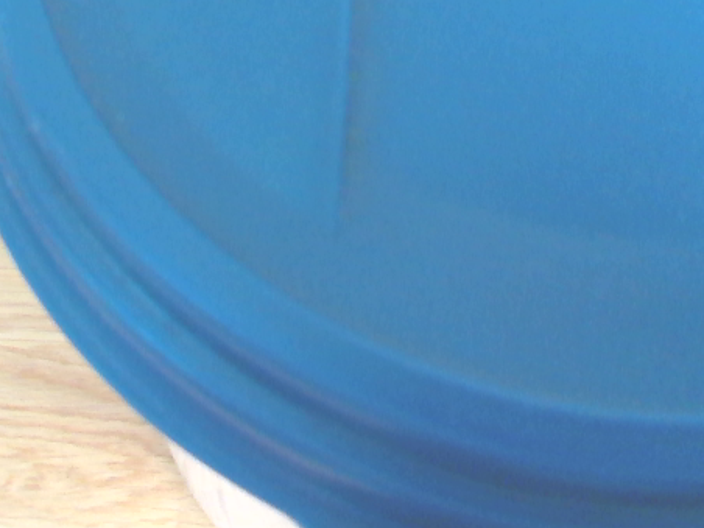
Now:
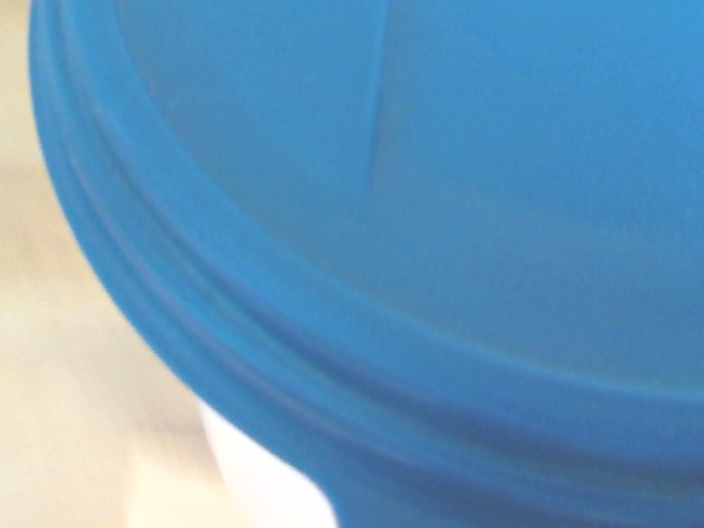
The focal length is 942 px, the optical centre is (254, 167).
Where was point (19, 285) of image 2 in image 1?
[23, 515]
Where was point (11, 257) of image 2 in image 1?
[18, 474]
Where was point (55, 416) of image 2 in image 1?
out of view
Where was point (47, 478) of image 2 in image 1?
out of view
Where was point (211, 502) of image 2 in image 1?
out of view
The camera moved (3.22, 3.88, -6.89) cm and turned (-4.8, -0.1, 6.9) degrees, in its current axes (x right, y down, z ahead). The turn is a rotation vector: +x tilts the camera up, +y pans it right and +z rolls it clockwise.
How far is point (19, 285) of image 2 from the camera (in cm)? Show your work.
Same point in image 1: (23, 515)
Lens distortion: small
Without the rotation = (23, 515) rotated by (4.8, 0.1, -6.9) degrees = (69, 452)
Shift in y = 452 − 285 = 167 px
Pixels from centre = 452 − 167 = 285 px
Depth = (focal length × move down − pixels from centre × move ahead) / shift = (942 × 3.88 − 285 × (-6.89)) / 167 = (3654.96 − (-1963.65)) / 167 = 5618.61 / 167 = 33.6 cm
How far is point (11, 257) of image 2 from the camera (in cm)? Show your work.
Same point in image 1: (18, 474)
Lens distortion: small
Without the rotation = (18, 474) rotated by (4.8, 0.1, -6.9) degrees = (58, 414)
Shift in y = 414 − 257 = 157 px
Pixels from centre = 414 − 167 = 247 px
Depth = (focal length × move down − pixels from centre × move ahead) / shift = (942 × 3.88 − 247 × (-6.89)) / 157 = (3654.96 − (-1701.83)) / 157 = 5356.79 / 157 = 34.1 cm
